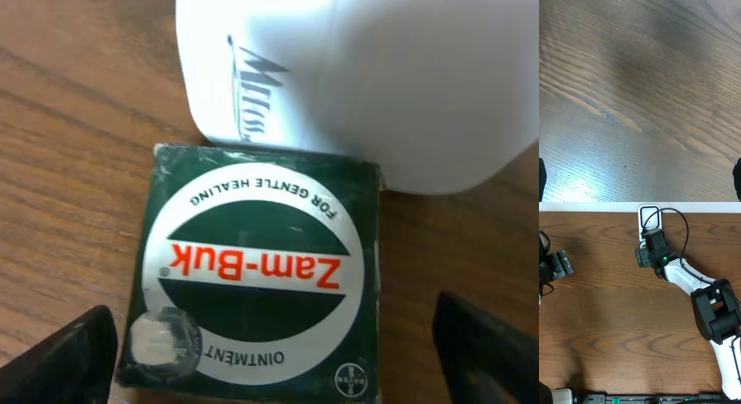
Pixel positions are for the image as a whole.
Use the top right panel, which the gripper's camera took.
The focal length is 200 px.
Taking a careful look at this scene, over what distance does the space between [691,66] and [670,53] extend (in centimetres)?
4.0

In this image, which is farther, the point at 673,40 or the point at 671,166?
the point at 673,40

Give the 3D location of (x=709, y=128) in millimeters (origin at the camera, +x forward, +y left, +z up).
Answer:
(306, -108, -43)

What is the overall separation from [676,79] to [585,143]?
0.550ft

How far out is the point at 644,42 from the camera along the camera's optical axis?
1.024ft

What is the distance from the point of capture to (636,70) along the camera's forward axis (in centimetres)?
30.5

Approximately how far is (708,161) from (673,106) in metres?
0.098

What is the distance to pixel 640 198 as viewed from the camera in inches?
11.05

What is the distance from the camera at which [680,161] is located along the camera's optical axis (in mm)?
294

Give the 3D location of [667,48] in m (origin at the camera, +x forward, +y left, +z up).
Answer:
(0.315, -0.044, 0.084)

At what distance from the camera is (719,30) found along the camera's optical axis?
1.081ft

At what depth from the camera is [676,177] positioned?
0.952 ft

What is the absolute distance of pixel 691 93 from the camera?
31.0 cm

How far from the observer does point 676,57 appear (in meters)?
0.315

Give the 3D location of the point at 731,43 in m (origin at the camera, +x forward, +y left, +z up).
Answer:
(0.329, -0.154, 0.097)

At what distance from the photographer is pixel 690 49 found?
319 mm

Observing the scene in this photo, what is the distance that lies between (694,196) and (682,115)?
0.121 metres

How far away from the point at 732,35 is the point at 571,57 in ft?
0.879

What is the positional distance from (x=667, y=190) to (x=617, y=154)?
0.091 metres
